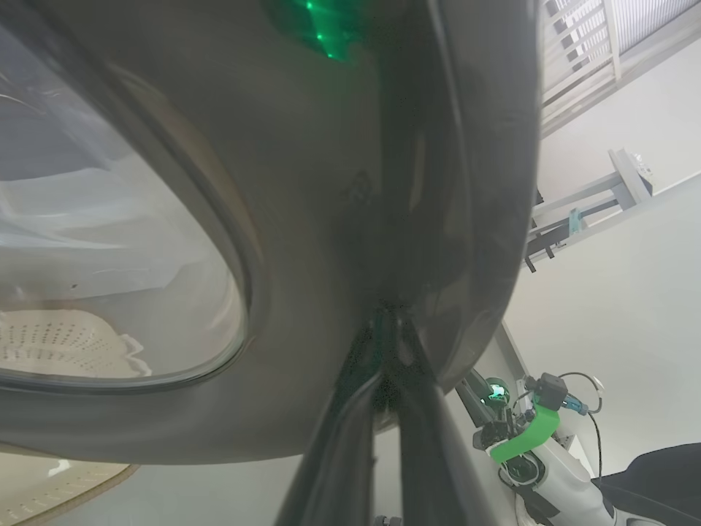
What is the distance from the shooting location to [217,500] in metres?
0.570

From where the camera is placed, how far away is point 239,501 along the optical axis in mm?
584

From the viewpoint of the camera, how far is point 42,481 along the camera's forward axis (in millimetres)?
475

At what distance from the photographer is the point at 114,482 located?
51.2 centimetres

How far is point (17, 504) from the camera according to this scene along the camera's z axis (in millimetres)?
449
